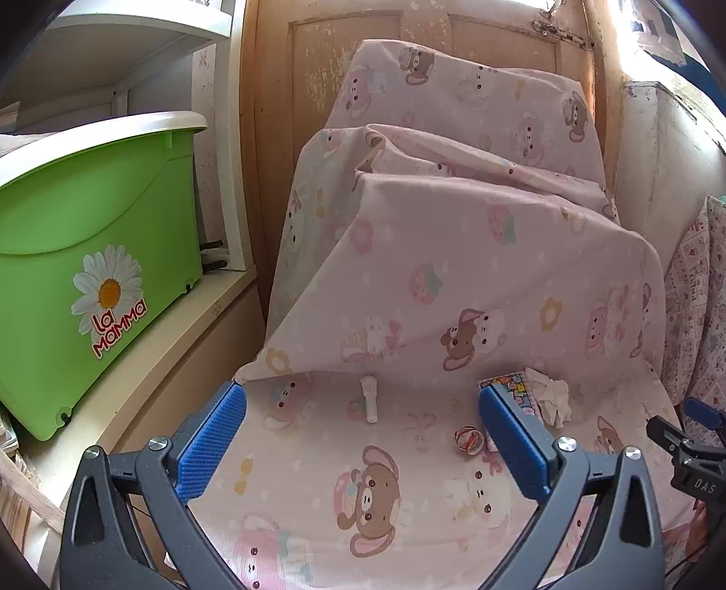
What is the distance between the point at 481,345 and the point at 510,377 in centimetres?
4.5

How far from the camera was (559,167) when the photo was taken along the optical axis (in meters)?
0.302

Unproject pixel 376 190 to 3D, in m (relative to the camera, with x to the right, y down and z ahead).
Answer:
(0.012, -0.089, 0.209)

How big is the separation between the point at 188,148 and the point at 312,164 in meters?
0.190

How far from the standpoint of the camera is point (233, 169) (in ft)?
1.167

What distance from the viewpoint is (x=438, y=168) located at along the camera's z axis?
0.266 meters

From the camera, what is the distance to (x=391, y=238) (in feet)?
0.689

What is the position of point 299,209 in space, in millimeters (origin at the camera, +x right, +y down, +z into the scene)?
(-77, -116, 327)

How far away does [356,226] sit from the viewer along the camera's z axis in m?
0.209

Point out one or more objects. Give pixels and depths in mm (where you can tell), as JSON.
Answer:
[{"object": "green lidded bin", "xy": [89, 253]}, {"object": "pink bear-print seat", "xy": [372, 490], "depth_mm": 185}, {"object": "wooden door", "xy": [290, 135], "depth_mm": 480}, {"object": "tissue", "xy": [554, 399], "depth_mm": 224}, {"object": "small white tube", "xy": [370, 399], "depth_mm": 259}, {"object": "crumpled red-and-white wrapper", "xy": [469, 438], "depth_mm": 221}]

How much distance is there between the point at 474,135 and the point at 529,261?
0.236 metres

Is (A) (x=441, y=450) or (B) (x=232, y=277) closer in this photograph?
(A) (x=441, y=450)

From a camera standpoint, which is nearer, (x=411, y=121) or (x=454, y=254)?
(x=454, y=254)

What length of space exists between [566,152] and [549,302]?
0.272 meters

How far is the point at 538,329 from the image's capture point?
23.5 centimetres

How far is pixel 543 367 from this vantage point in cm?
25.7

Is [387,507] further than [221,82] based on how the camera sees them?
No

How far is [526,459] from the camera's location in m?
0.062
